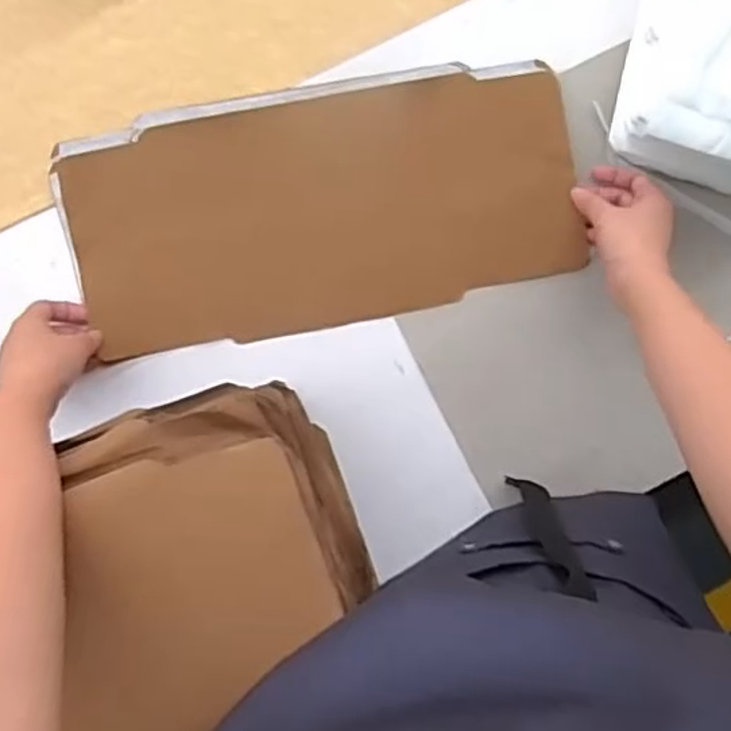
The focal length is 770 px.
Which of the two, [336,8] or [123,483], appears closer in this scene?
[123,483]

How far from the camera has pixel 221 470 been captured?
496 mm

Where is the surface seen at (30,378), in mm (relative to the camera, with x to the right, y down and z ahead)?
(-220, 4, 525)

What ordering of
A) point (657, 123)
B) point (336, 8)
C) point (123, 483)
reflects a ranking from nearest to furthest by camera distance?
point (123, 483) → point (657, 123) → point (336, 8)

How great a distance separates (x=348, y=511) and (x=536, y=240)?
0.278 metres

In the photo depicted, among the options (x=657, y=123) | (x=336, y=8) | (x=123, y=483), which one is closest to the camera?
(x=123, y=483)

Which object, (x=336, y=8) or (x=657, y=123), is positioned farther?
(x=336, y=8)

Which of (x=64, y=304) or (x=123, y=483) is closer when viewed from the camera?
(x=123, y=483)

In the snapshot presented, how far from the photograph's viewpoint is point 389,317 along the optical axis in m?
0.673

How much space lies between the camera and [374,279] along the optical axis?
2.188ft

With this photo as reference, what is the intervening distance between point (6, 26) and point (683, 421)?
595 mm

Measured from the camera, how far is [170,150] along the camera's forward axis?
2.060 ft

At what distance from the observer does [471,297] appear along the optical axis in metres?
0.663

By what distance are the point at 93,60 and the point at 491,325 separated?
0.402 metres

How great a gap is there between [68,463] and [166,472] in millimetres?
70

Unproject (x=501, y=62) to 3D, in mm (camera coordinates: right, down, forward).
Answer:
(118, -265, 634)

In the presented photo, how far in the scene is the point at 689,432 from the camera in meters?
0.467

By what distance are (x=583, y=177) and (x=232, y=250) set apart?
0.306 m

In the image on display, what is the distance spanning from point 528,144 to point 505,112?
34mm

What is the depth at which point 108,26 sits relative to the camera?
2.016 feet

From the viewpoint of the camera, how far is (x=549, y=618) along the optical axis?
1.155 feet

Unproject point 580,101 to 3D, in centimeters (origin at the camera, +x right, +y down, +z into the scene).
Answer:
(18.6, -23.0, 63.4)

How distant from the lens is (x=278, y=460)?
19.54 inches
